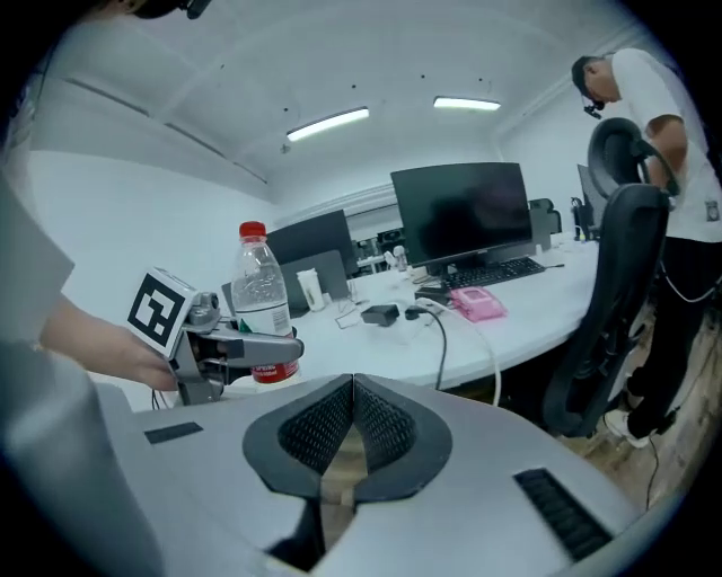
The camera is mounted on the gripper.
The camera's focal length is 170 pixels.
which is deeper the surface at (456, 333) or the surface at (345, 144)
Answer: the surface at (345, 144)
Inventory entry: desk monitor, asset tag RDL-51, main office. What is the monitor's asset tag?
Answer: The monitor's asset tag is RDL-51.
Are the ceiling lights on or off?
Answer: On
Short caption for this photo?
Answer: Grippers at an office desk
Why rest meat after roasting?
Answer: Resting lets the juices settle so the meat stays moist when sliced.
From where the camera stands, is the point located at (261, 296) or the surface at (361, 200) closer?
Answer: the point located at (261, 296)
Compute the depth of the surface at (221, 259) in camera coordinates. Roughly is fine.
Answer: 6 ft
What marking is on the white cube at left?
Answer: It has a black-and-white square fiducial marker on it.
